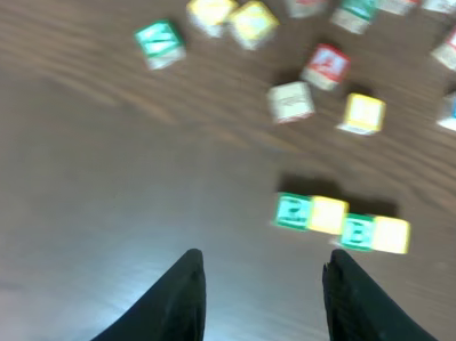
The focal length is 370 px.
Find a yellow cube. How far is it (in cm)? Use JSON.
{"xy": [392, 228], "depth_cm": 33.6}
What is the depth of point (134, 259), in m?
0.34
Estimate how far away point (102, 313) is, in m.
0.33
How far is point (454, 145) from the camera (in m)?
0.38
